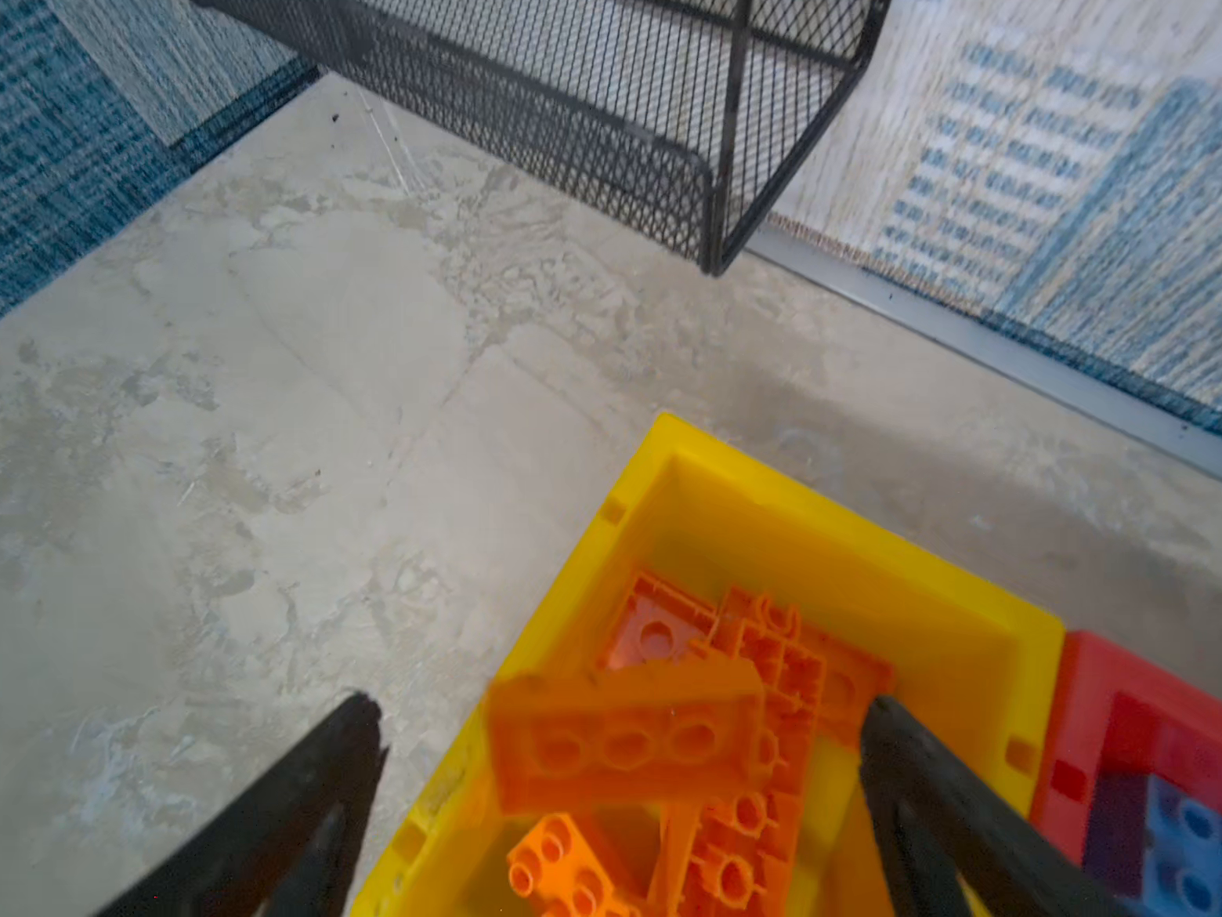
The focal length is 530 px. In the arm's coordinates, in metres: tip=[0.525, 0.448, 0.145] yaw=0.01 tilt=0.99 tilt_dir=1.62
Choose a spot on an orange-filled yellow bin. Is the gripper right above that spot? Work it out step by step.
Orange-filled yellow bin: pixel (704, 520)
Spot straight below the gripper: (633, 754)
Offset right in the image ≈ 0.027 m
Offset up in the image ≈ 0.067 m
Image right, in the arm's axes = (cos(yaw), sin(yaw)) = (cos(0.01), sin(0.01)) = (1.000, 0.010)
Image up, in the arm's axes = (-sin(yaw), cos(yaw)) = (-0.010, 1.000)
Move = offset right × image right + offset up × image up = 0.027 × (1.000, 0.010) + 0.067 × (-0.010, 1.000) = (0.026, 0.067) m
New position = tip + move = (0.525, 0.448) + (0.026, 0.067) = (0.551, 0.515) m
Distance to move = √(0.026² + 0.067²) = 0.072 m
Lined up (within 0.02 m)? 0.072 ≥ 0.02, so no
